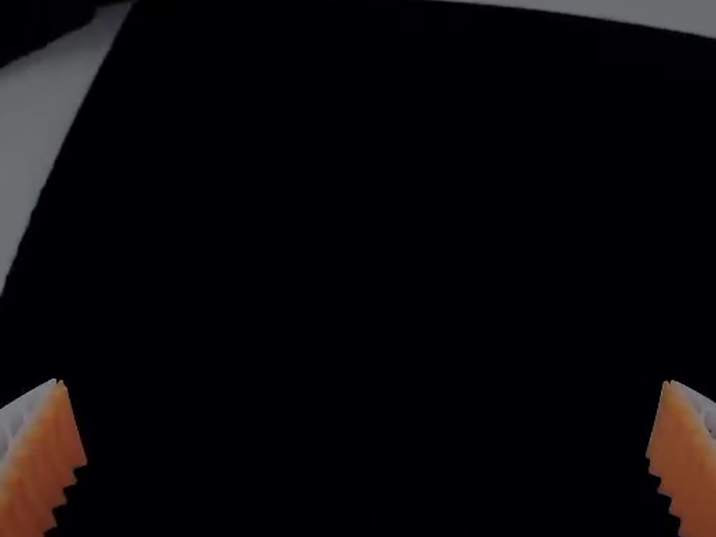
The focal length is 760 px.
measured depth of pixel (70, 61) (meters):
0.67
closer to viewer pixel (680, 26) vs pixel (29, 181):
pixel (29, 181)
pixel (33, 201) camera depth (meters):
0.54
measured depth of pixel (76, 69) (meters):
0.66
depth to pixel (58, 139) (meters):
0.59
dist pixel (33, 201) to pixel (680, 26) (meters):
0.70
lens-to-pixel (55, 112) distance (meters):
0.61
